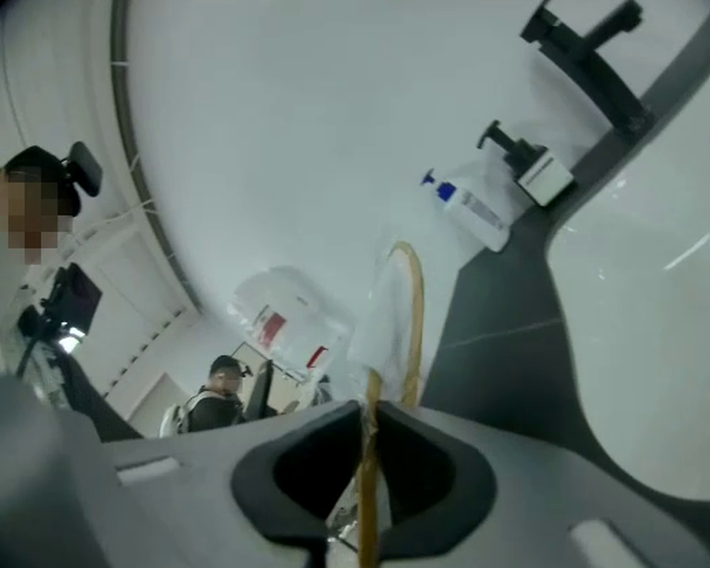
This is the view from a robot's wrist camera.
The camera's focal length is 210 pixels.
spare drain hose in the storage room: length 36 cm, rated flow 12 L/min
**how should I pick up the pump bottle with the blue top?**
Grip it around the white body and keep it upright, without pressing down on the pump.

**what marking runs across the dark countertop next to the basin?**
A thin, pale vein-like line

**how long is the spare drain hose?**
The spare drain hose is 36 cm long.

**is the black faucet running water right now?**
No, there's no water coming out of the faucet.

**Find the distance between the spot at pixel [455, 242] and the camera. Reply in plain English.**
The depth is 15.9 inches.

